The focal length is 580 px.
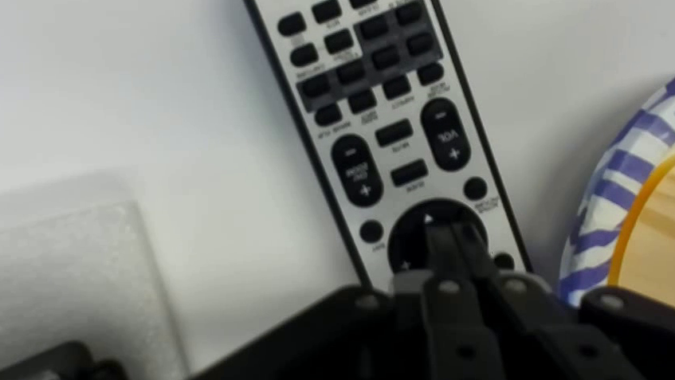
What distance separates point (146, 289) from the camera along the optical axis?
0.185m

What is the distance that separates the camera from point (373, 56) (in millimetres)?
168

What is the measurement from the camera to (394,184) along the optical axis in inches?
6.89

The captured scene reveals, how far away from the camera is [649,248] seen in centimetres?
20.1

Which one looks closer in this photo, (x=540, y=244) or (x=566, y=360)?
(x=566, y=360)

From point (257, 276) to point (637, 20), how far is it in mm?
150

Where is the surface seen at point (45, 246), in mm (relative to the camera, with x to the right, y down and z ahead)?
(-90, 18, 181)

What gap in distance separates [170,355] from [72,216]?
54mm

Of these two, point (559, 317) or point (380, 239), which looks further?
point (380, 239)

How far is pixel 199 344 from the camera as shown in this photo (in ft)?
0.637

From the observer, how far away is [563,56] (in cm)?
19.1

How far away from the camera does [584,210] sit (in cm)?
17.1

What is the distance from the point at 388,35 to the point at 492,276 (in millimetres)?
75

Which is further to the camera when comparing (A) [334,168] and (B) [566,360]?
(A) [334,168]

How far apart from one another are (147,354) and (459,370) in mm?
128

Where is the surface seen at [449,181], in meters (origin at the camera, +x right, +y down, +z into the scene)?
(0.034, -0.003, 0.176)

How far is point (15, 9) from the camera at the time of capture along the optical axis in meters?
0.173

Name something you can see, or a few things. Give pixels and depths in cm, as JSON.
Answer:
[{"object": "remote", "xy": [384, 108], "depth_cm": 17.0}, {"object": "pale slab", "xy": [25, 291], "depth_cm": 18.2}, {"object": "plate", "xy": [625, 166], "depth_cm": 16.5}, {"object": "white counter", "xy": [64, 68], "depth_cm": 17.7}]
